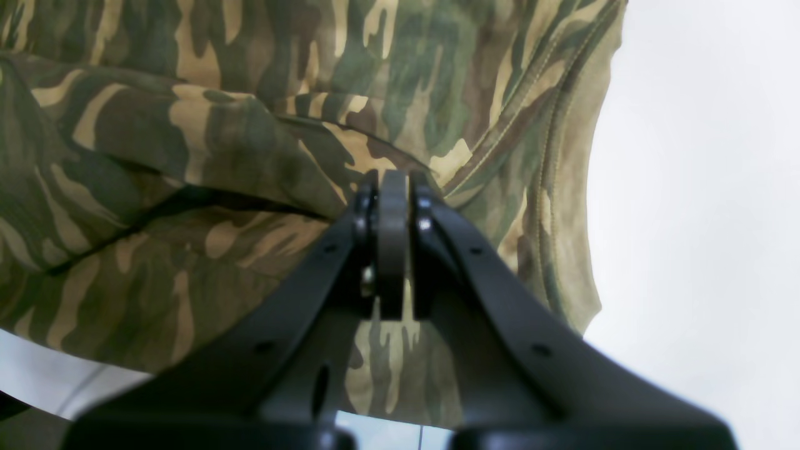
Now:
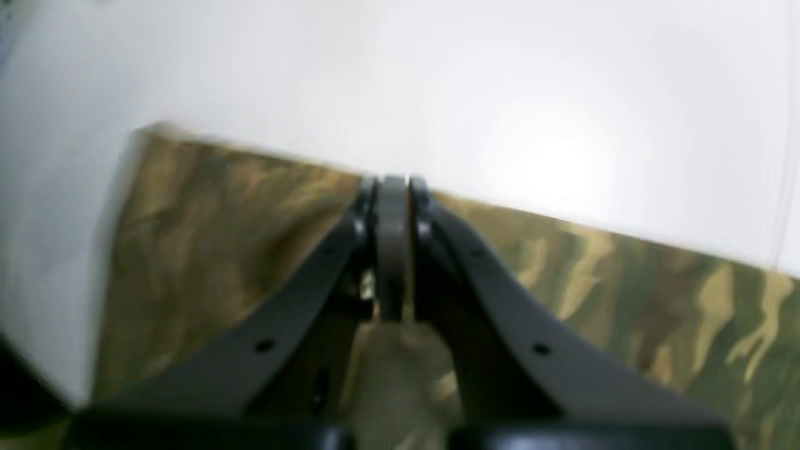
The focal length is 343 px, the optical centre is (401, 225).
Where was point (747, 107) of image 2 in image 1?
out of view
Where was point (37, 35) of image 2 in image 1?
out of view
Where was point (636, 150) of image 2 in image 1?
out of view
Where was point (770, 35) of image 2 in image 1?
out of view
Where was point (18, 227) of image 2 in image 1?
out of view
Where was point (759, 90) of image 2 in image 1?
out of view
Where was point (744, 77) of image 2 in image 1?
out of view
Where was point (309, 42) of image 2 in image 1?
out of view
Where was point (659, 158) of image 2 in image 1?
out of view
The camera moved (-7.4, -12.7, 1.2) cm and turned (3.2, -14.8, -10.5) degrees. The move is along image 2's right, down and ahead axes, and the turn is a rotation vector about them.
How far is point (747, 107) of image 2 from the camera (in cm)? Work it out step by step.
In image 1: out of view, so can't triangulate
Depth ≈ 16.1 cm
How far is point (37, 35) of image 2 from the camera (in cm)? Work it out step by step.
In image 1: out of view, so can't triangulate
Depth ≈ 31.8 cm
